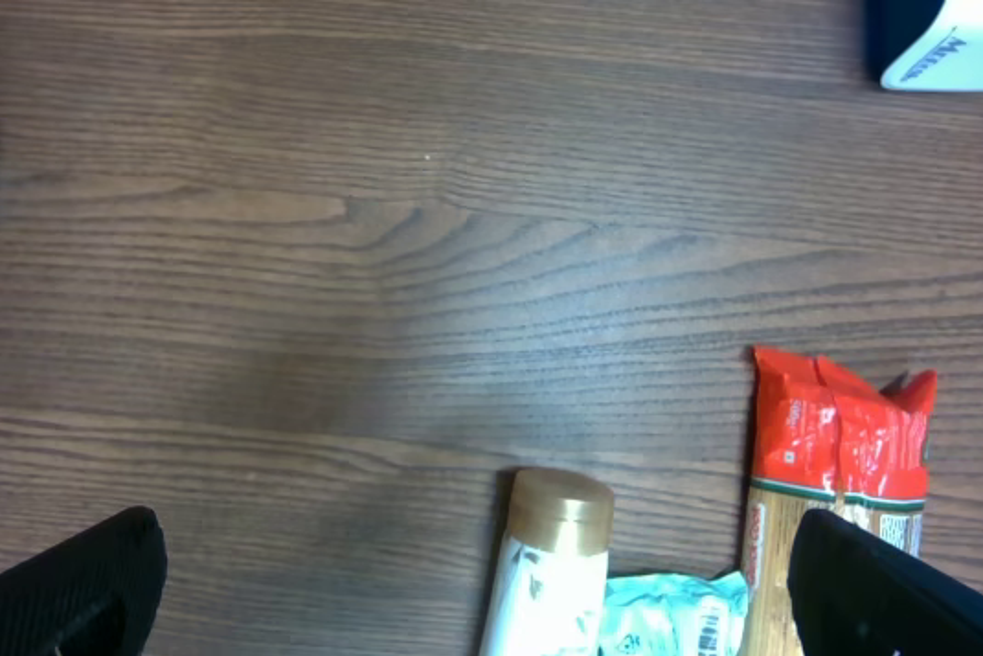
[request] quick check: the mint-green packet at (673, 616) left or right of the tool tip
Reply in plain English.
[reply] In this image, the mint-green packet at (673, 616) sits on the gripper's right.
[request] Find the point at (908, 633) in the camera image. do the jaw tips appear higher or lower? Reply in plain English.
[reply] In the camera image, the jaw tips appear higher than the point at (908, 633).
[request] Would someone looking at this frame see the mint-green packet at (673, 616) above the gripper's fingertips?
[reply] No.
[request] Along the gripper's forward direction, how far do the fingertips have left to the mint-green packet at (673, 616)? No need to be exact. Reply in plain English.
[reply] Counting only the direction the gripper points, the mint-green packet at (673, 616) is ahead of the jaw tips by 12 cm.
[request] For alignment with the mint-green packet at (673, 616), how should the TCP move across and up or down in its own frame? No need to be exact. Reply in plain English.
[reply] To line the gripper up with the mint-green packet at (673, 616) in its own frame, it should move 10 cm right and 17 cm down.
